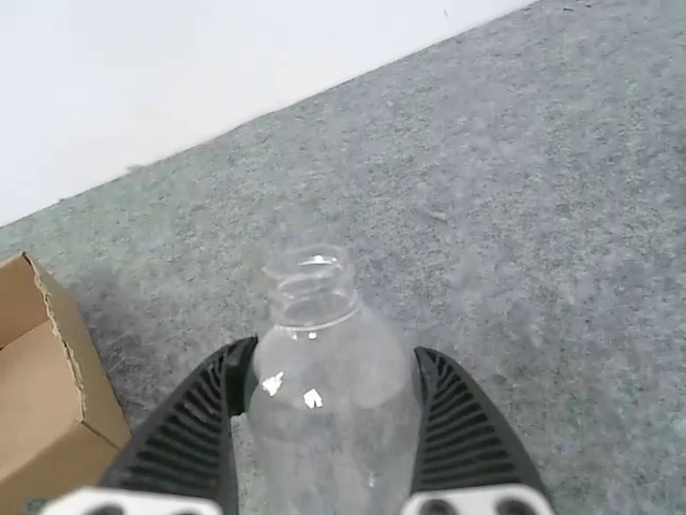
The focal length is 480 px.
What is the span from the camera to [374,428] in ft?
0.369

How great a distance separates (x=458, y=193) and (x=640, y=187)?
0.108 meters

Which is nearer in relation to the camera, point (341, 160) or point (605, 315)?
point (605, 315)

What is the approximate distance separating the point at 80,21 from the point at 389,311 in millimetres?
322

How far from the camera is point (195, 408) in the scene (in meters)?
0.100

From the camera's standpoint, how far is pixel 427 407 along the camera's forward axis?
0.336 ft

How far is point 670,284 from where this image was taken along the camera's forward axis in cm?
24.9

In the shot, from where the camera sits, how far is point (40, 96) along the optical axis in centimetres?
38.8

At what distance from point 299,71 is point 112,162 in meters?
0.190

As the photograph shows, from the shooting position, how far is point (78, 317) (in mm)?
323

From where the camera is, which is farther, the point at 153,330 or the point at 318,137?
the point at 318,137

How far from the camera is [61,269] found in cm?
37.1

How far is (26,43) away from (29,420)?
274mm

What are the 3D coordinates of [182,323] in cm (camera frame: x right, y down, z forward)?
(-10.8, 4.1, 30.8)

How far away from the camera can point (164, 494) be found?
8.0cm

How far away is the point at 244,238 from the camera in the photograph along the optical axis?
13.61 inches

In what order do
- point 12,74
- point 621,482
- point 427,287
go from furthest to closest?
point 12,74, point 427,287, point 621,482

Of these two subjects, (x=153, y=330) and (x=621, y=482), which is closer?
(x=621, y=482)

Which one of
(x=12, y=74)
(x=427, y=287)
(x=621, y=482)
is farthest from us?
(x=12, y=74)

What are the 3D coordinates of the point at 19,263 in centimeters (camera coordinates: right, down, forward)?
(-21.4, 0.3, 31.1)

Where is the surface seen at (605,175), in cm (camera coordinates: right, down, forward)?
(16.0, -5.3, 30.8)

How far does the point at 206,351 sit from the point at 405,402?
0.669ft

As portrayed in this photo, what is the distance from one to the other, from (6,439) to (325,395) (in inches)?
10.49
